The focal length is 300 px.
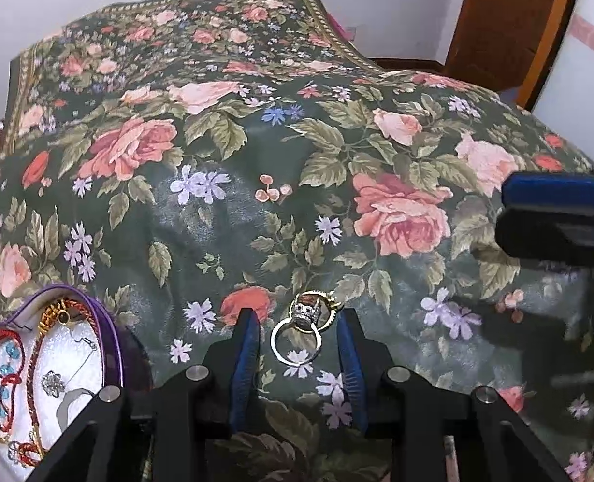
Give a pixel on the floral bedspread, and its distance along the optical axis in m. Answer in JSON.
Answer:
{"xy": [396, 271], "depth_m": 0.137}

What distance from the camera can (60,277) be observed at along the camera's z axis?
0.12 m

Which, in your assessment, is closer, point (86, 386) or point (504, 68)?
point (86, 386)

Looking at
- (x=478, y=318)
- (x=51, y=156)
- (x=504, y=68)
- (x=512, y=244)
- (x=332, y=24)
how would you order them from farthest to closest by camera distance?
(x=504, y=68), (x=332, y=24), (x=51, y=156), (x=478, y=318), (x=512, y=244)

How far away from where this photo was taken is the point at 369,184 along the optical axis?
159 millimetres

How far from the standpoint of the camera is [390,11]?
53.27 inches

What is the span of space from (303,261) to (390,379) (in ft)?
0.24

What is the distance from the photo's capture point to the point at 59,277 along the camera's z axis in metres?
0.12

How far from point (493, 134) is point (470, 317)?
0.416ft

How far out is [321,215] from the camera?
0.15 m

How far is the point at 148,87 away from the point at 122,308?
0.18 metres

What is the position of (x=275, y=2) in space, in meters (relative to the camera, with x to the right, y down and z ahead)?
(-0.055, -0.581, 0.550)

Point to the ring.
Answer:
(299, 336)

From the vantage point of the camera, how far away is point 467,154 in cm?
15.5

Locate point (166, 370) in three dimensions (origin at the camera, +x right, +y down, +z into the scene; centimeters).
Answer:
(-5.5, 5.4, 10.7)

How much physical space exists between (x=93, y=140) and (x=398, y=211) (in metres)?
0.19

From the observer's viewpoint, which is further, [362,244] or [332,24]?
[332,24]

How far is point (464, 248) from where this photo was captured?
0.13 m

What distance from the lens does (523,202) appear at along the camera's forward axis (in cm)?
9.0
